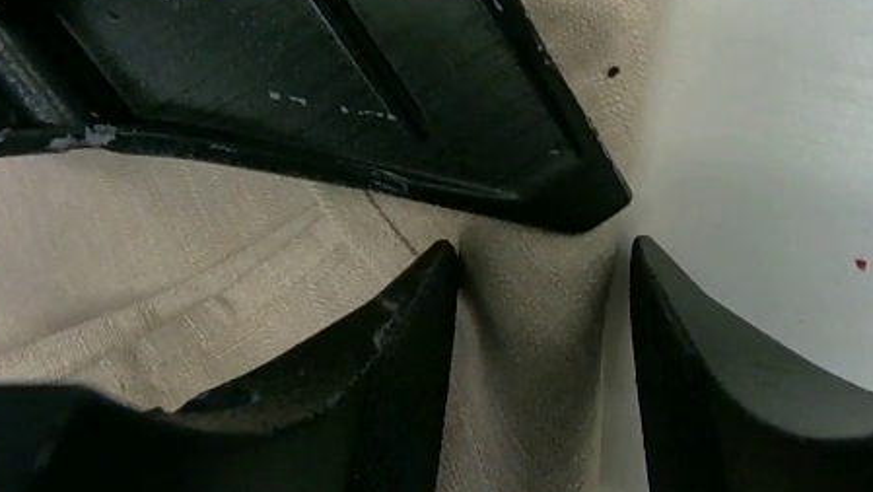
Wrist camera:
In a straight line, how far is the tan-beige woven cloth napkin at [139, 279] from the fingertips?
roughly 125 mm
